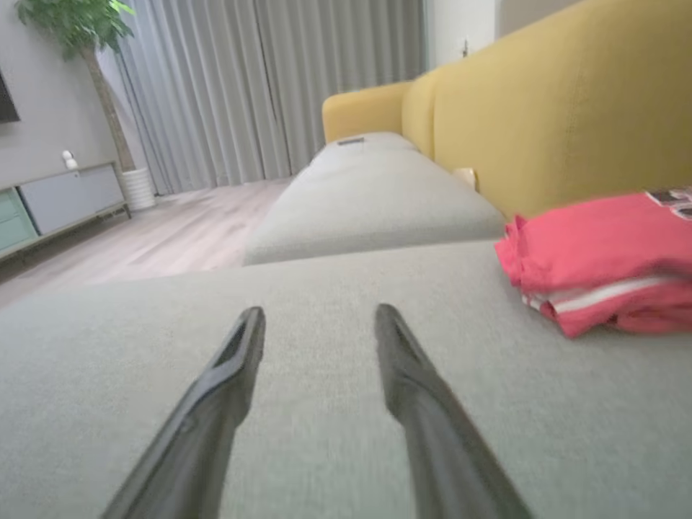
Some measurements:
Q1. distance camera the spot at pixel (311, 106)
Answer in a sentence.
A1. The estimated depth of the spot at pixel (311, 106) from the camera is 368.8 cm.

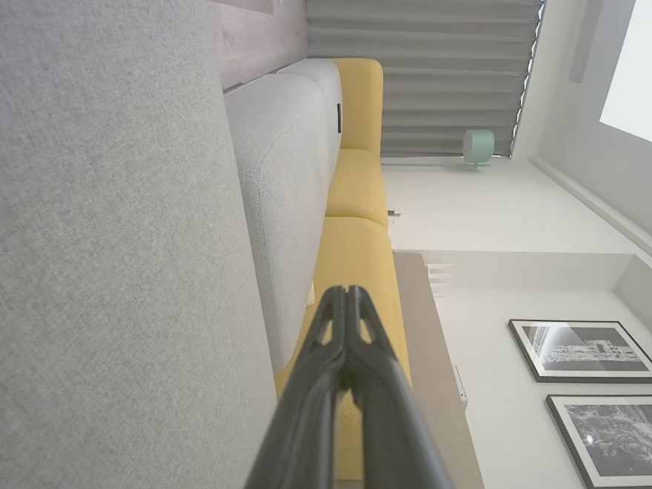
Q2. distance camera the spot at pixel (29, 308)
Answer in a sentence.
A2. The estimated depth of the spot at pixel (29, 308) from the camera is 14.1 cm.

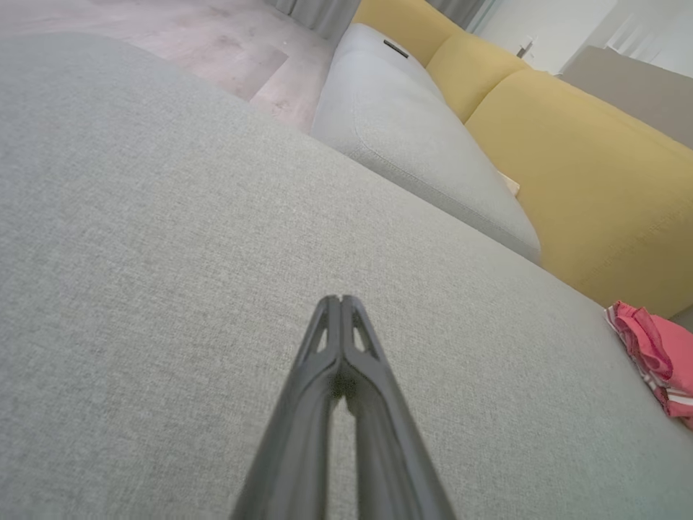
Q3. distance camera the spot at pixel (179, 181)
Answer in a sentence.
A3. The estimated depth of the spot at pixel (179, 181) from the camera is 24.7 cm.

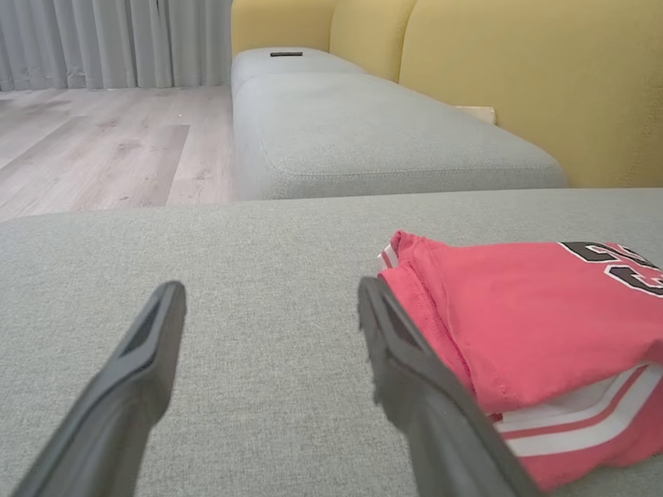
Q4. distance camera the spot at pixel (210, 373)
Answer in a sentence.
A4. The estimated depth of the spot at pixel (210, 373) from the camera is 25.4 cm.

